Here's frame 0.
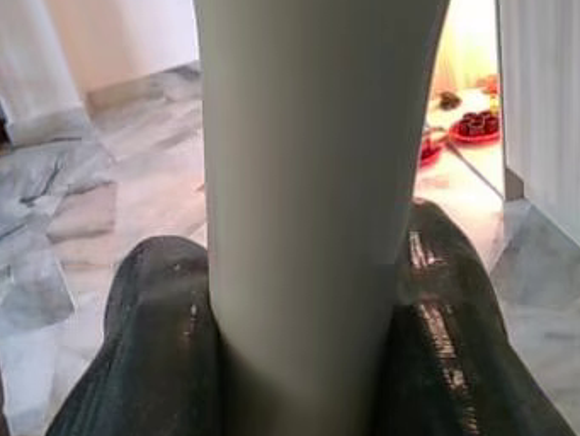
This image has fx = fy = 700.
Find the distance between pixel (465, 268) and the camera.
Approximately 95mm.
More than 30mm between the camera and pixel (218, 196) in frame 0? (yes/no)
Yes.
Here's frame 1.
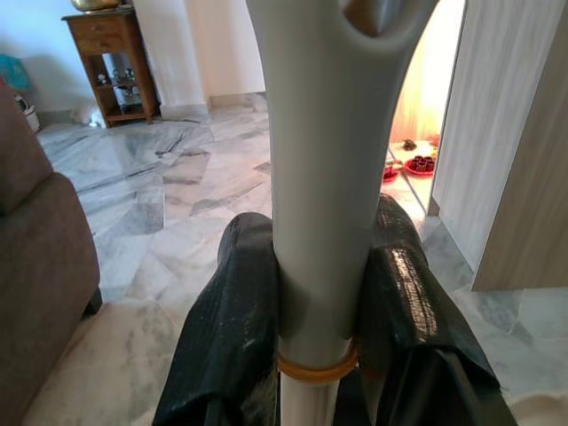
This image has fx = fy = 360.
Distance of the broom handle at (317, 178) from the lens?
Approximately 61mm.
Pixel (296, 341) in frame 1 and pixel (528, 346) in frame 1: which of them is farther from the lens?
Pixel (528, 346) in frame 1.
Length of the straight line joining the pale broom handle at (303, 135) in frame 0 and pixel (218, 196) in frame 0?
Approximately 12mm.
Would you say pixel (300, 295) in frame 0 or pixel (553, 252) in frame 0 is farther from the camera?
Pixel (553, 252) in frame 0.
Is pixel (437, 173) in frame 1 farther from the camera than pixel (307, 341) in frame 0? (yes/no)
Yes.
